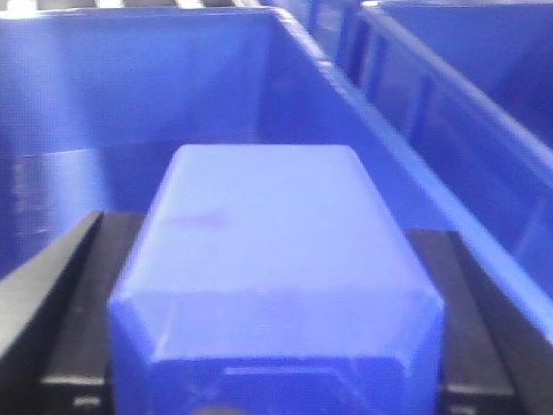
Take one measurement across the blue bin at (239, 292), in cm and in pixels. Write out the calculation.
Real size ≈ 4.2 cm
Edges: (113, 292), (436, 292)
Size in the image = 436 - 113 = 323 px
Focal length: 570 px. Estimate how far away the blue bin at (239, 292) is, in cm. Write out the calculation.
Depth = focal length · real size / size in the image = 570 · 4.2 / 323 = 7.4 cm
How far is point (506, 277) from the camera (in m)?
0.351
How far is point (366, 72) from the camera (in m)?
0.712
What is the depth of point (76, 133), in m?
0.649
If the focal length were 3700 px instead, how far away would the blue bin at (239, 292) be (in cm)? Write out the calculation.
Depth = focal length · real size / size in the image = 3700 · 4.2 / 323 = 48.1 cm
